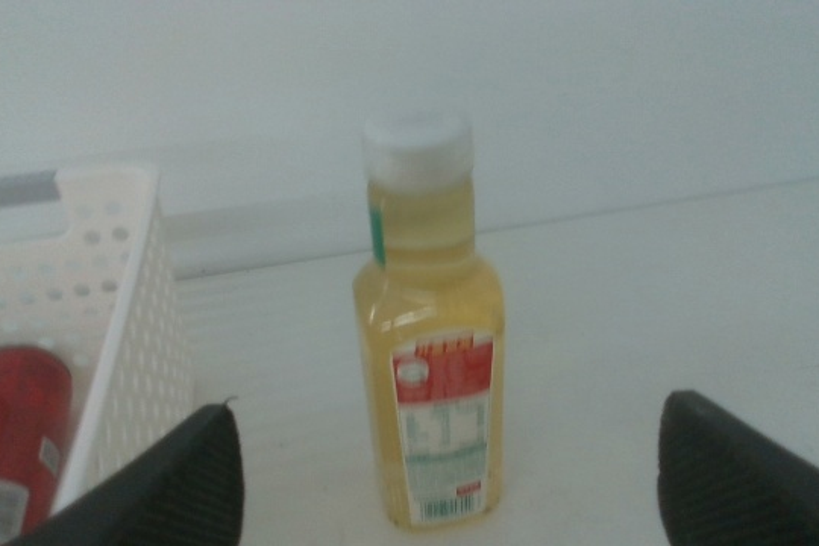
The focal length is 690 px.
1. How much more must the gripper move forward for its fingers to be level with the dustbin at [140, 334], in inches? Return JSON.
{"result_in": 6.1}
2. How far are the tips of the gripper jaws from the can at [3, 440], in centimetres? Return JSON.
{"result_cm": 29.2}
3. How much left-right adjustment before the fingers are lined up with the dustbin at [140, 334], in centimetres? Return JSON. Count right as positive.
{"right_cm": -12.1}
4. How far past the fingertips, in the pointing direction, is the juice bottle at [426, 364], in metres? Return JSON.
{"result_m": 0.139}
